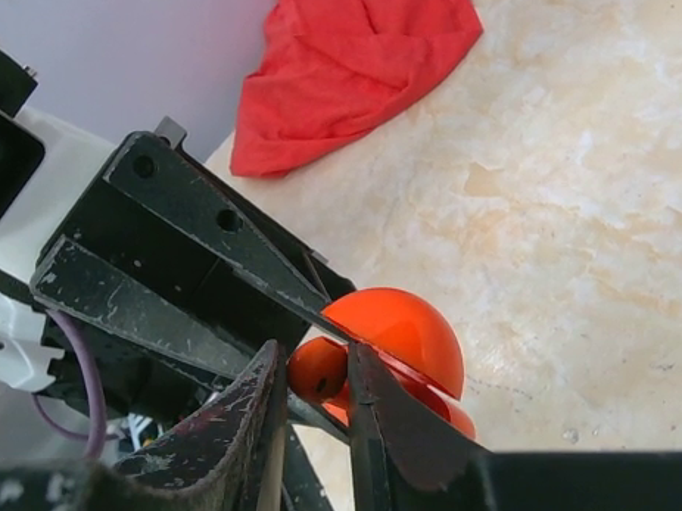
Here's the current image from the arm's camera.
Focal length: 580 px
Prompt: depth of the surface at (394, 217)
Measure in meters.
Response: 0.49 meters

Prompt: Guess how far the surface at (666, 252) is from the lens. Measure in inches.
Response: 14 inches

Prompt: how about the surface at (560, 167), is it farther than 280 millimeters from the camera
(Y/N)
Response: Y

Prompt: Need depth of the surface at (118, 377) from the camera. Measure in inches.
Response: 18 inches

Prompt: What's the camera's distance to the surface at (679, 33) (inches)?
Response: 16 inches

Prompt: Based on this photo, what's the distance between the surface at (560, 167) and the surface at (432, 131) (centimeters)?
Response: 13 centimeters

